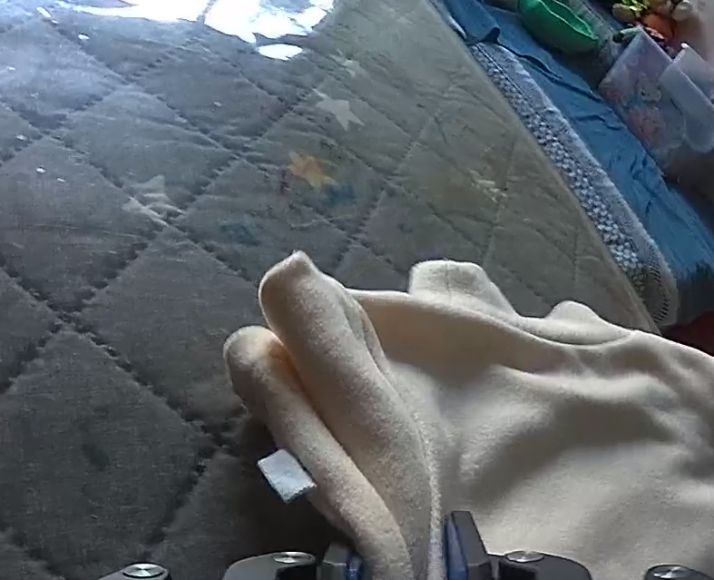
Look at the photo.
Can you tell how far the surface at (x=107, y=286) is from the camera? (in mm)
Roughly 179 millimetres from the viewpoint.

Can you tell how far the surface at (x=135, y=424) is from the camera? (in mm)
Roughly 158 millimetres from the viewpoint.

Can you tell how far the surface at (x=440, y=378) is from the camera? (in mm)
Roughly 198 millimetres from the viewpoint.

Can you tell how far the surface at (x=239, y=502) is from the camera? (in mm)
Roughly 159 millimetres from the viewpoint.

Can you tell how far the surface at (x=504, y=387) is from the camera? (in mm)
Roughly 205 millimetres from the viewpoint.

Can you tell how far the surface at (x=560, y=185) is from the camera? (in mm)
Roughly 413 millimetres from the viewpoint.

